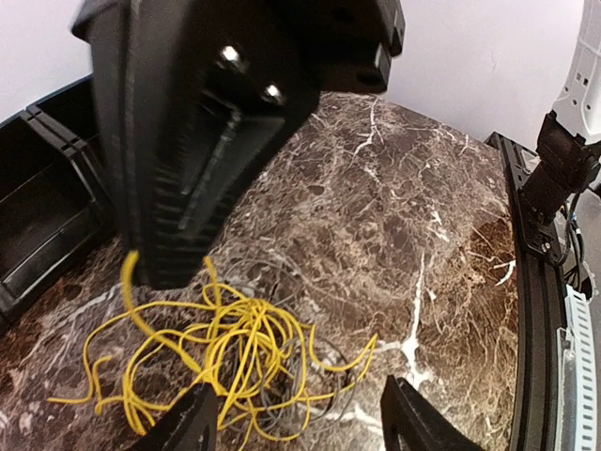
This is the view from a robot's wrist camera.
What is the distance between the camera and the spot at pixel [534, 311]? Use a full sentence.
In this image, the depth of the spot at pixel [534, 311] is roughly 26.1 cm.

What is the distance between the camera and the spot at pixel [346, 328]? Use a full sentence.
In this image, the depth of the spot at pixel [346, 328] is roughly 23.2 cm.

What is the distance between the camera and the spot at pixel [370, 72]? Use a full sentence.
In this image, the depth of the spot at pixel [370, 72] is roughly 8.6 cm.

What is the distance between the camera and the spot at pixel [303, 162]? Use a full sentence.
In this image, the depth of the spot at pixel [303, 162] is roughly 35.6 cm.

What is the distance between the camera and the spot at pixel [469, 118]? Use a full sentence.
In this image, the depth of the spot at pixel [469, 118] is roughly 53.4 cm.

What is the distance between the camera and the spot at pixel [62, 58]? Use a full sentence.
In this image, the depth of the spot at pixel [62, 58] is roughly 40.9 cm.

At what distance from the camera does the spot at pixel [108, 351] appear? Use a full sentence.
The camera's distance to the spot at pixel [108, 351] comes out to 19.0 cm.

What's the straight distance from the spot at pixel [469, 118] over to the spot at pixel [62, 58]? Use a full sentence.
A string stretched from the spot at pixel [469, 118] to the spot at pixel [62, 58] would measure 75.7 cm.

